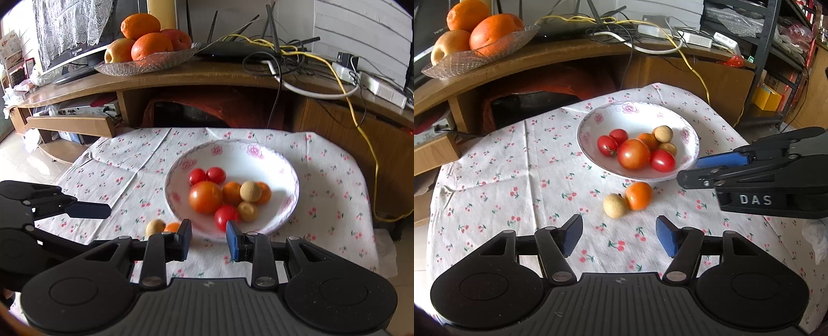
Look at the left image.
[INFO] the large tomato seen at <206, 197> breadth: 4.1 centimetres
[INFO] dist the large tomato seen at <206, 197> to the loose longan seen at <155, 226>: 7.0 centimetres
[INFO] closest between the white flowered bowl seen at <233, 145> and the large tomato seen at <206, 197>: the large tomato
